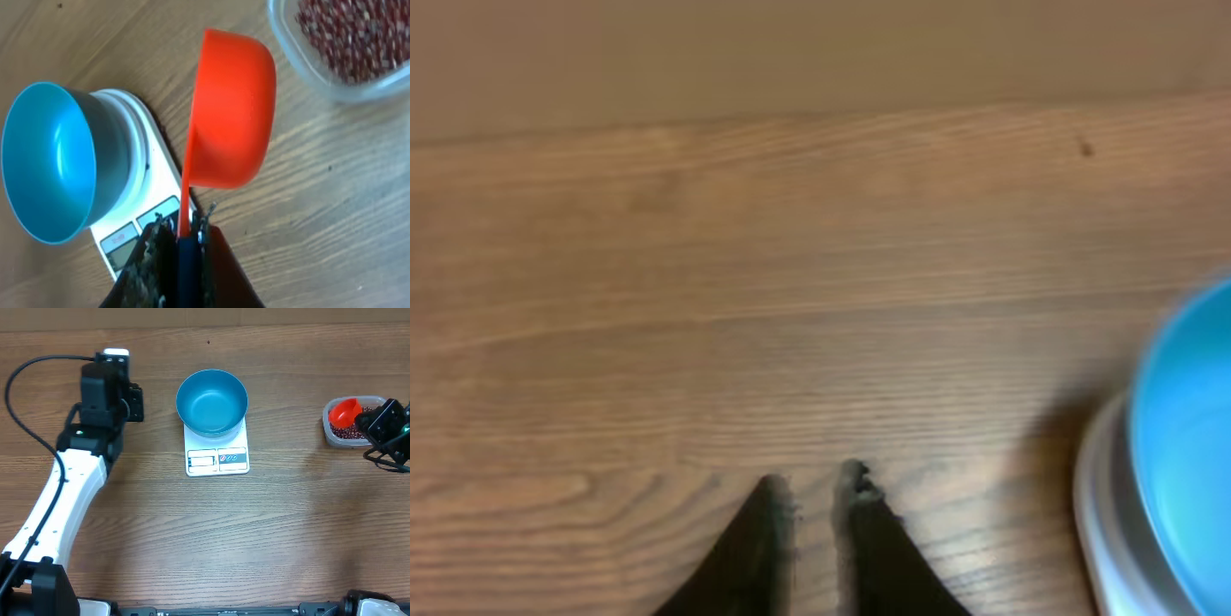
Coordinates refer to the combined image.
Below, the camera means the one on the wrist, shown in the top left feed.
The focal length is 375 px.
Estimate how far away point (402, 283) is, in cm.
28.9
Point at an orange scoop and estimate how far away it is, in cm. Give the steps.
Pixel: (233, 110)
Opposite edges: (187, 132), (267, 143)
Size in the image = sqrt((267 - 187)^2 + (143 - 132)^2) = 81 px
Actual size: about 2.7 cm
Depth = focal length * actual size / size in the image = 375 * 2.7 / 81 = 12.5 cm
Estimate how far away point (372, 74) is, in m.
0.263
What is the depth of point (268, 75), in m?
0.128
